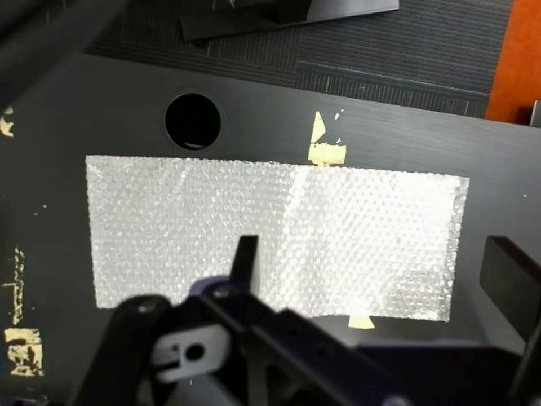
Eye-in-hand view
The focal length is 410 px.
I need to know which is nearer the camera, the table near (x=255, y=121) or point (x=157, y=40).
Looks like the table near (x=255, y=121).
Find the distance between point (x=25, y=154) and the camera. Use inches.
Estimated at 22.3 in.
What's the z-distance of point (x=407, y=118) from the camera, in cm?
Close to 55.4 cm.
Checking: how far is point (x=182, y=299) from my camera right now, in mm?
599 mm.
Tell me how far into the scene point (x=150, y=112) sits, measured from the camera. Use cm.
Looks like 55.2 cm.
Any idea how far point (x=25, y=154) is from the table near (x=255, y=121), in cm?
It's about 30.7 cm.
